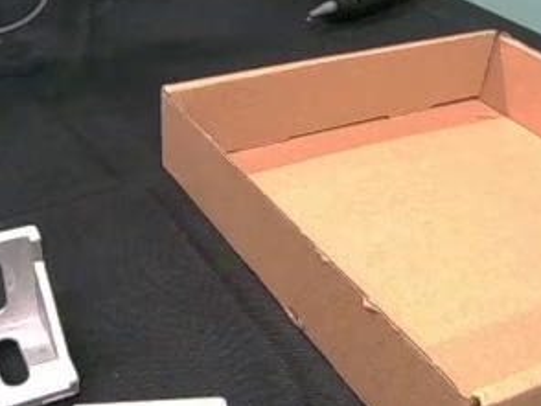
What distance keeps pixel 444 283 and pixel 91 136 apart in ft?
0.605

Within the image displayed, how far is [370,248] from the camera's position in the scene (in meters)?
0.306

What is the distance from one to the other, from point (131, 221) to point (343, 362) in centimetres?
11.4

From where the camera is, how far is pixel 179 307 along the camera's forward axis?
264 mm

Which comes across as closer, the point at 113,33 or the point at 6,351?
the point at 6,351

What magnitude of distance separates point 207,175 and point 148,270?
1.95 inches

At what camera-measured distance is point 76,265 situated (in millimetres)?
278

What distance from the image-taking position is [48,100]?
38.9 centimetres

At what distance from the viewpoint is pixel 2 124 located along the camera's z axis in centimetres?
36.2

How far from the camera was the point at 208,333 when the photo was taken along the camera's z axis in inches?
10.04

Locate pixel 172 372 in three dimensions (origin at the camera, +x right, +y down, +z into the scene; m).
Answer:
(-0.033, 0.057, 0.238)

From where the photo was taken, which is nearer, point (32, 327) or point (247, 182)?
point (32, 327)

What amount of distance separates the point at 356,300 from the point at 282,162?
0.141m

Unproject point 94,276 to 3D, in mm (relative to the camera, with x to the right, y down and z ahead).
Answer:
(-68, 28, 274)

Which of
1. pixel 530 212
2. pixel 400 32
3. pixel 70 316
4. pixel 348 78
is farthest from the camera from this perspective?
pixel 400 32

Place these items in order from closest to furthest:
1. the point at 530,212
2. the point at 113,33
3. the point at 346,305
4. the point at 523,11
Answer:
the point at 346,305, the point at 530,212, the point at 113,33, the point at 523,11

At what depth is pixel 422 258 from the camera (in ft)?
0.997

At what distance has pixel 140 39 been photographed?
46.8cm

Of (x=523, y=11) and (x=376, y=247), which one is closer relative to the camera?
(x=376, y=247)

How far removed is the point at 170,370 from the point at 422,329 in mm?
94

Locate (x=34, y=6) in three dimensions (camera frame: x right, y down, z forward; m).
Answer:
(-0.165, -0.137, 0.496)

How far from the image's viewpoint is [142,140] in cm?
36.3

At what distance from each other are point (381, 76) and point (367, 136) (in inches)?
1.29
